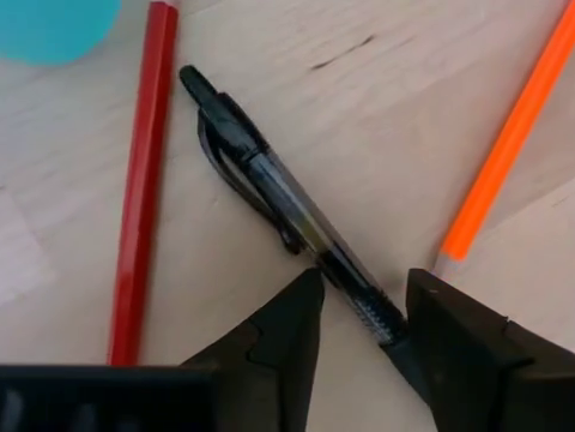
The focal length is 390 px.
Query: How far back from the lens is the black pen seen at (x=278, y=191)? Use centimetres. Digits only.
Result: 8.8
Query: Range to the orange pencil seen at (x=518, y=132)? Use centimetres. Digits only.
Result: 9.2
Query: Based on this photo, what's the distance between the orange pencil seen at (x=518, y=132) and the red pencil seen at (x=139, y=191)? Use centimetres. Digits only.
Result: 9.1
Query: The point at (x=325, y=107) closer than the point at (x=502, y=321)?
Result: No.
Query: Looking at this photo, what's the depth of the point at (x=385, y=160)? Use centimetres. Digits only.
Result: 9.2
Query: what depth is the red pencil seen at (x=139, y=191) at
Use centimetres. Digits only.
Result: 8.8
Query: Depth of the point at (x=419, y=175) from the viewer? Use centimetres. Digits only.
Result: 9.3
